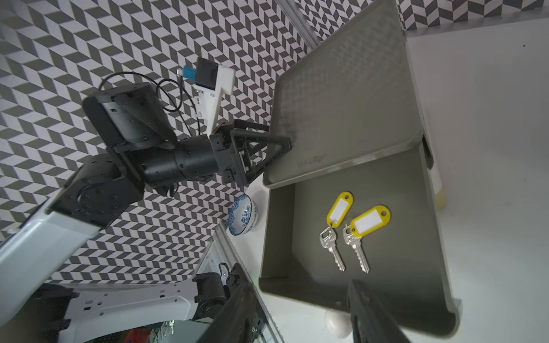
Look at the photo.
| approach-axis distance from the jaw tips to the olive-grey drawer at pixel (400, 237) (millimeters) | 85 |
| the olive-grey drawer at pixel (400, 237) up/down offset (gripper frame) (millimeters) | 50 down |
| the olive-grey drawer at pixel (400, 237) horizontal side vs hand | right |
